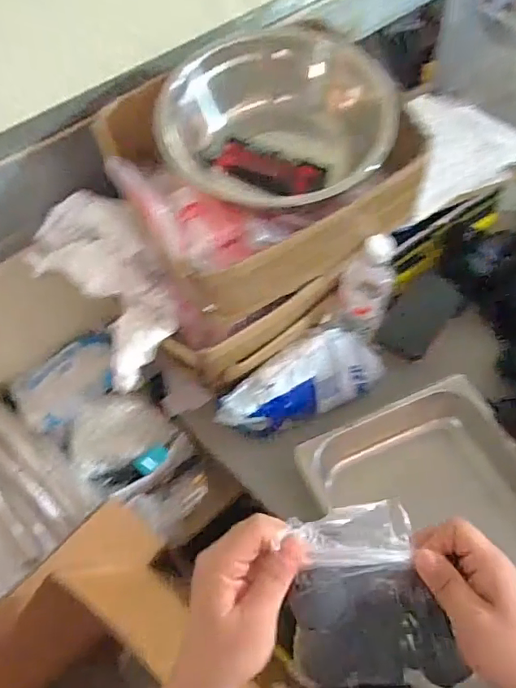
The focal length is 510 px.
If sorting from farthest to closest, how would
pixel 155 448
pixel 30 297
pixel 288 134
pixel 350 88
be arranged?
pixel 30 297, pixel 155 448, pixel 288 134, pixel 350 88

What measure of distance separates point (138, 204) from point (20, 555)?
0.448 meters

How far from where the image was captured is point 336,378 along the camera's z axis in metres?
0.726

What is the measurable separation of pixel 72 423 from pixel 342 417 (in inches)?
15.54

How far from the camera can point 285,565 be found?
1.029 feet

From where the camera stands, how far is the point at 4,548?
64.3 centimetres

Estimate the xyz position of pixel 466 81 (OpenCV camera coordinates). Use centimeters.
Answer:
(45.8, -56.9, 115.9)

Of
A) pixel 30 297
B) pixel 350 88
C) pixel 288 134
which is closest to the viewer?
pixel 350 88

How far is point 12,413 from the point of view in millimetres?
759

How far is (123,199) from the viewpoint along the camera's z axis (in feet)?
1.977

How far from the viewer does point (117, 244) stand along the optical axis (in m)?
0.634

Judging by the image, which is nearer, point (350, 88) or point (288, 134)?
point (350, 88)

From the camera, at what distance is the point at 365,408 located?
2.499ft

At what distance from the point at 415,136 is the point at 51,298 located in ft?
1.936

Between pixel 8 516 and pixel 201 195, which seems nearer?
pixel 201 195

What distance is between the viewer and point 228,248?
0.601 meters

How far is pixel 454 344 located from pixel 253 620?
23.98 inches

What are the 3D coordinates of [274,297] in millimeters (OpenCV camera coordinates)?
(22, -56, 648)

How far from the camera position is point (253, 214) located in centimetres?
59.9

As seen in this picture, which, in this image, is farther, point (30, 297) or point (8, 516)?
point (30, 297)

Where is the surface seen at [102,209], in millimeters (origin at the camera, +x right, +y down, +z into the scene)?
(-175, -150, 621)

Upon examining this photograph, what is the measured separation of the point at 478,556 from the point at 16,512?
1.901ft

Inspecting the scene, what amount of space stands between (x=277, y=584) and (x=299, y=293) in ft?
1.393
